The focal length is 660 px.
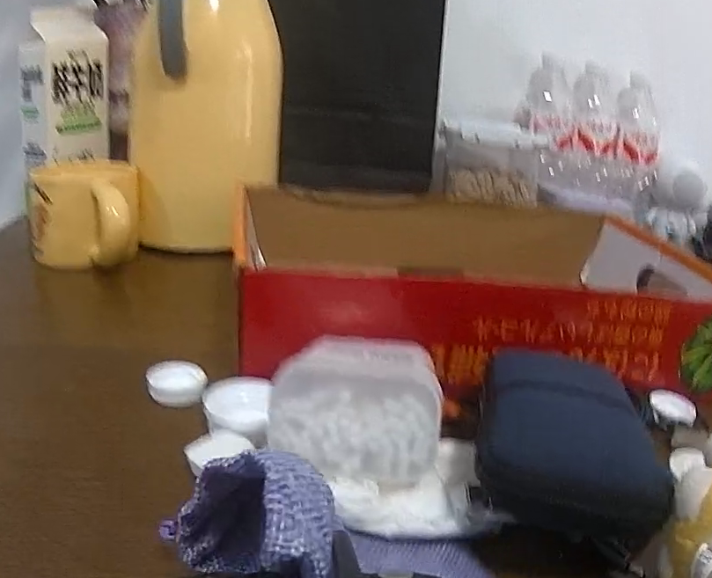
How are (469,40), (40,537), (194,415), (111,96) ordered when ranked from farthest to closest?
(469,40) → (111,96) → (194,415) → (40,537)

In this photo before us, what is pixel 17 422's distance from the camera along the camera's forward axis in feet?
0.950

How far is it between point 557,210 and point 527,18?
1.184ft

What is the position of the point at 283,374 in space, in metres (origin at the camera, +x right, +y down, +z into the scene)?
(-0.028, 0.033, 0.250)

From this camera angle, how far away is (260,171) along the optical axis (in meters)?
0.594

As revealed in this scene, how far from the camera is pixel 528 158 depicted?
2.301ft

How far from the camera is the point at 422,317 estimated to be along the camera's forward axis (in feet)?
1.071

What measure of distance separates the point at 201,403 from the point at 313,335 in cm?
6.8

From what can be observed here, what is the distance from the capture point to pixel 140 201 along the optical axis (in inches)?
22.46

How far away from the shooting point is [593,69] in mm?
788

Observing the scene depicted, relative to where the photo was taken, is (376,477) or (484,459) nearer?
(484,459)

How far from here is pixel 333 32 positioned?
671 millimetres

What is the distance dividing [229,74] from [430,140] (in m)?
0.252

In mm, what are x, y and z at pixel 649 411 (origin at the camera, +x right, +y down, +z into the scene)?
(161, 62, 330)

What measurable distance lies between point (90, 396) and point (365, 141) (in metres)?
0.465

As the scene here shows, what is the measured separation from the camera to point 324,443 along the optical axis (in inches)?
9.58

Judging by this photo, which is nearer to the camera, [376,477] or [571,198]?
[376,477]
